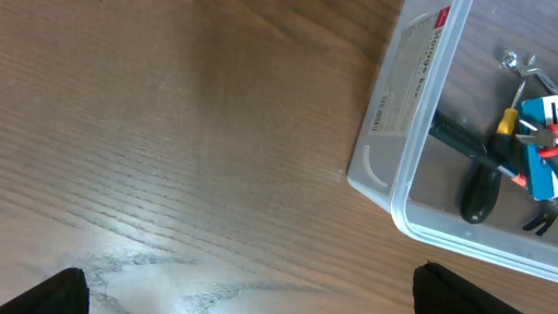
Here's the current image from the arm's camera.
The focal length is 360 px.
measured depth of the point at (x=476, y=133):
31.0 centimeters
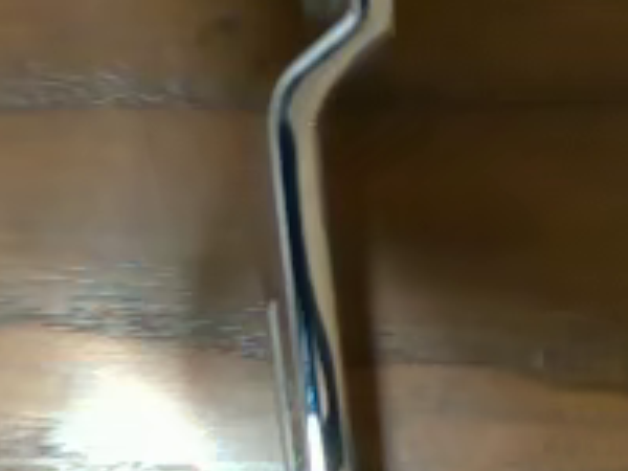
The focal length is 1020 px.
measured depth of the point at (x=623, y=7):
11.2 centimeters
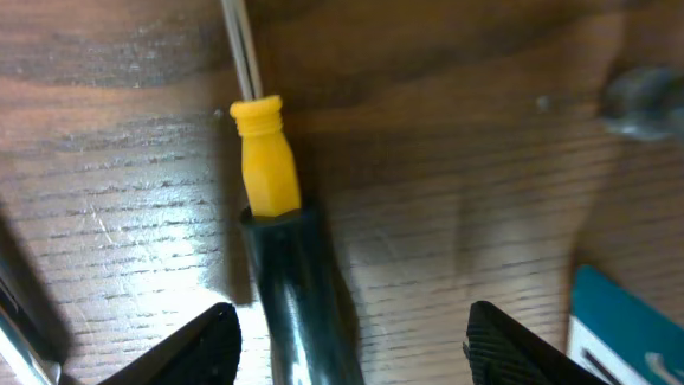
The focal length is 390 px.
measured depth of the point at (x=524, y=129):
9.2 centimeters
